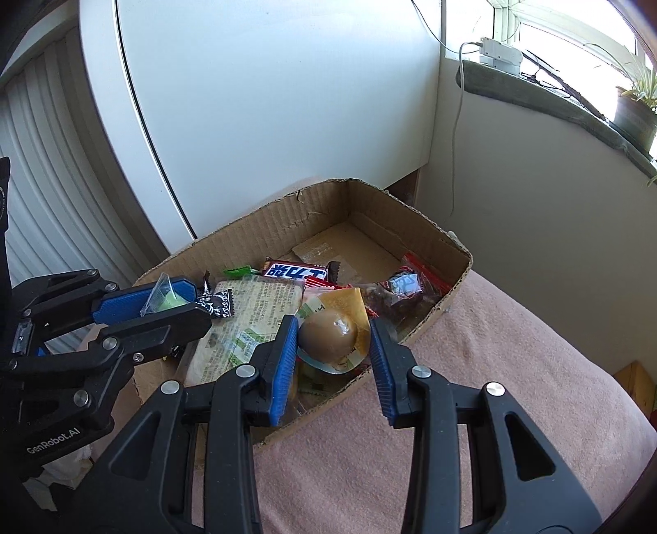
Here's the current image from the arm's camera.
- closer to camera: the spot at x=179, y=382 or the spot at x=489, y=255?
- The spot at x=179, y=382
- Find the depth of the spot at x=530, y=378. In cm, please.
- 15.6 cm
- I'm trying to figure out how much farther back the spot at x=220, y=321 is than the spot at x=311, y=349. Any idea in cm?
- 6.7 cm
